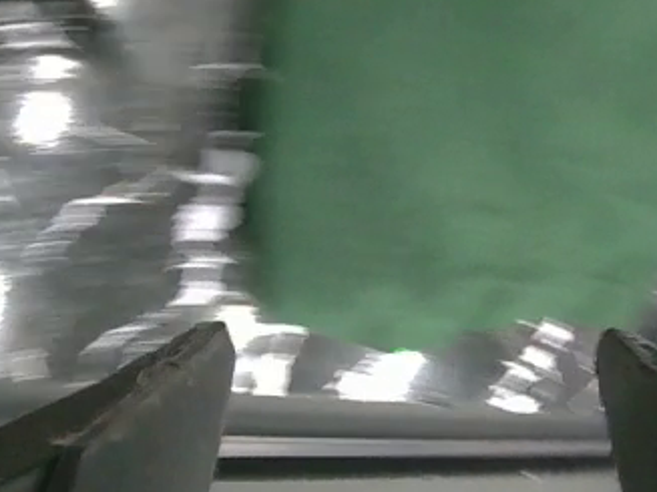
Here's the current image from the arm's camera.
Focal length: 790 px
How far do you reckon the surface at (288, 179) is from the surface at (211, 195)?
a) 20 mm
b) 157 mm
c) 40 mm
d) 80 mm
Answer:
a
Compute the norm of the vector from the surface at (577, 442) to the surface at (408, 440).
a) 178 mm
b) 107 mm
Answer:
b
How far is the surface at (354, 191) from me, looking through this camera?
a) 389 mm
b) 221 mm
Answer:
b
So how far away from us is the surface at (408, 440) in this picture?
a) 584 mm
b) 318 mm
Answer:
b
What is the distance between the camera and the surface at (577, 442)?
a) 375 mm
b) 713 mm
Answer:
a
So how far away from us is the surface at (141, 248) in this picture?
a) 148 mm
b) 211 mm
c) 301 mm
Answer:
b
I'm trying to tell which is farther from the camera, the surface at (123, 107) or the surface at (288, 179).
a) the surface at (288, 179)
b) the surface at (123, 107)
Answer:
a
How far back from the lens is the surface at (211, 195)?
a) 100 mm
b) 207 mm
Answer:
b
